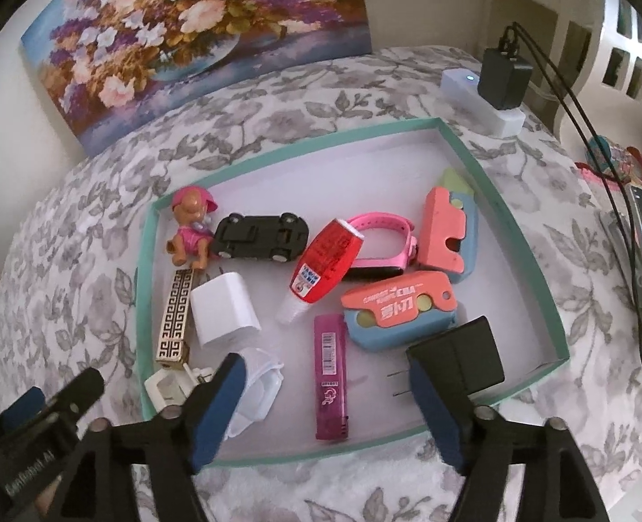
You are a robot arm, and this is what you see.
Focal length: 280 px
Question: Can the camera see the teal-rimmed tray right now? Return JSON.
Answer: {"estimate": true}

